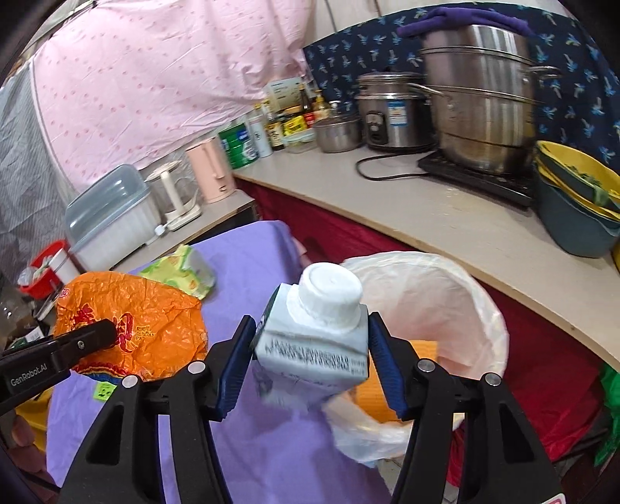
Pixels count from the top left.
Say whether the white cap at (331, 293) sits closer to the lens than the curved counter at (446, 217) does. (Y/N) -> Y
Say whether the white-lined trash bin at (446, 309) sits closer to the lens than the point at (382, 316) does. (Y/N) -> Y
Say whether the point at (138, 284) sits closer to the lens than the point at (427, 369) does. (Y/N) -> N
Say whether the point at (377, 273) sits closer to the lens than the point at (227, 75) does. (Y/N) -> Y
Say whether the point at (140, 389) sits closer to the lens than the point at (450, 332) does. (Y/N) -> Y
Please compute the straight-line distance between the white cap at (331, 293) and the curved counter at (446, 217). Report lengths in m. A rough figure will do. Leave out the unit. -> 0.36
